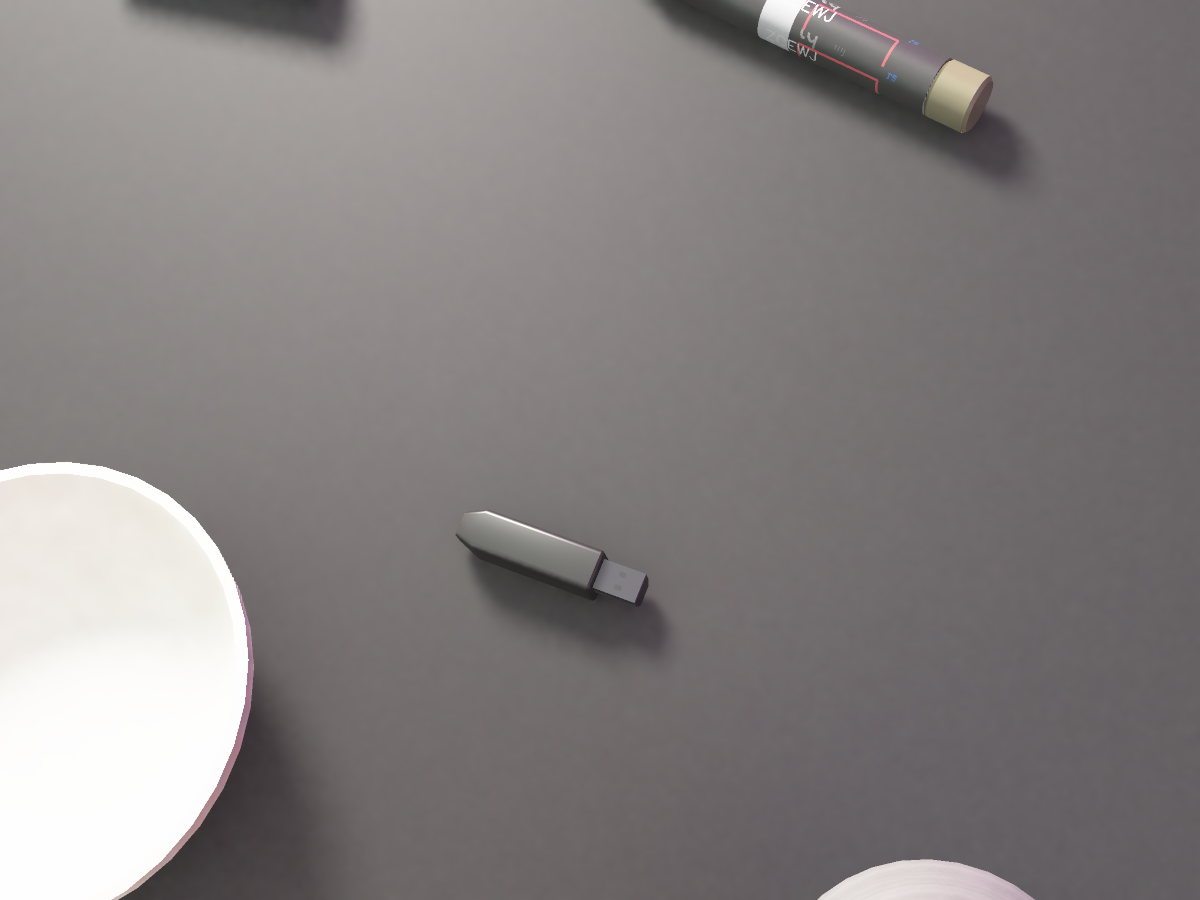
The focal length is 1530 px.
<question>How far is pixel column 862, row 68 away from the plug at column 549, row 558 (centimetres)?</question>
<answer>Just about 16.2 cm.</answer>
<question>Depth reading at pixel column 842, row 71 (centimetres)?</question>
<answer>The depth is 42.8 cm.</answer>
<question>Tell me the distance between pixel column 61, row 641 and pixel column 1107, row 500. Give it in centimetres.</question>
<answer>That's roughly 27.5 cm.</answer>
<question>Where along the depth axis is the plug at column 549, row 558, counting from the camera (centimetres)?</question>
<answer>Close to 38.8 cm.</answer>
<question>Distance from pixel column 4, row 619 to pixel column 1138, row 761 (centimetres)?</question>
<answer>Looks like 29.3 cm.</answer>
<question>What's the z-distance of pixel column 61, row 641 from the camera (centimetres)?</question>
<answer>About 40.9 cm from the camera.</answer>
